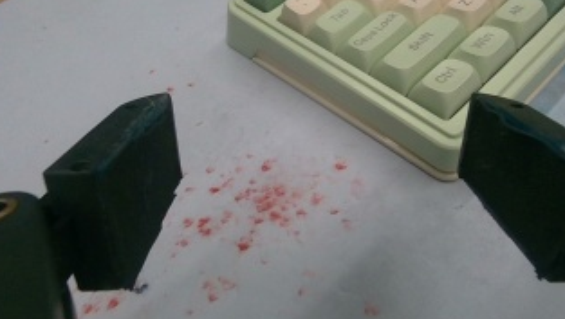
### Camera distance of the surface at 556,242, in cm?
About 7 cm from the camera.

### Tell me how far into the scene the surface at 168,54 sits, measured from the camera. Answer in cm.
Approximately 24 cm.

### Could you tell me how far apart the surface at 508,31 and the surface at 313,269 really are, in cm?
~12 cm

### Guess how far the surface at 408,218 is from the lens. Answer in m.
About 0.14 m from the camera.

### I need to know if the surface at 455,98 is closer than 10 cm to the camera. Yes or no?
no

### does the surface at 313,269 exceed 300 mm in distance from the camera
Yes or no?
no

